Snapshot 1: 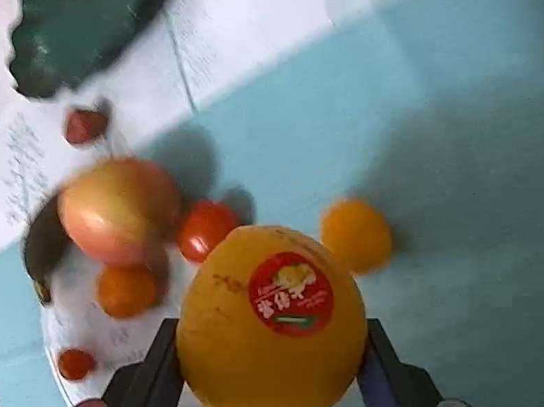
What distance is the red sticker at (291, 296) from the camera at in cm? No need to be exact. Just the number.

9

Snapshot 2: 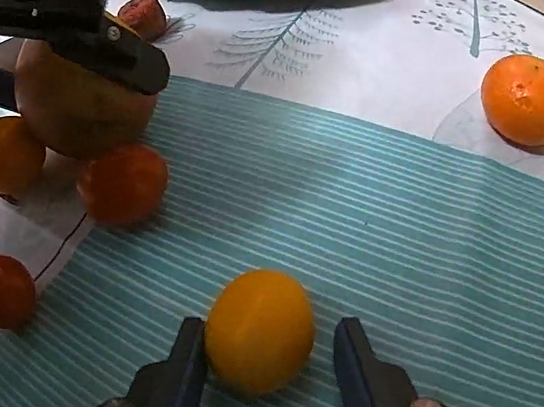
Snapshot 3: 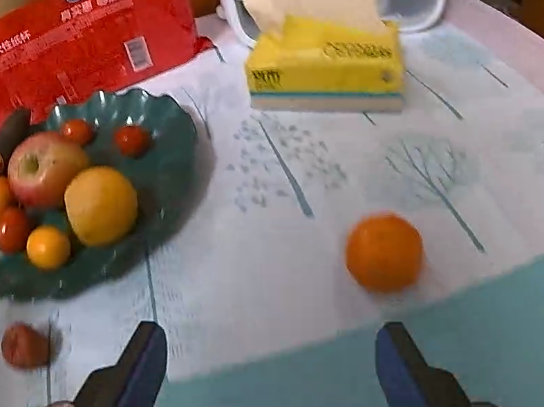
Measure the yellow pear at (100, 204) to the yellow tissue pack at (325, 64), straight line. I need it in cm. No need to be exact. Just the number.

20

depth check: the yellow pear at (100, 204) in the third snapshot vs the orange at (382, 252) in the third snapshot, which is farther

yellow pear

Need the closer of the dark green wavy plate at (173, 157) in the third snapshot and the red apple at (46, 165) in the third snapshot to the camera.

red apple

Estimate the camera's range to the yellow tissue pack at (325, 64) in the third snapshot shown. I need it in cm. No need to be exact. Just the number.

33

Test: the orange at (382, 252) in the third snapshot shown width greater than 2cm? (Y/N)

Y.

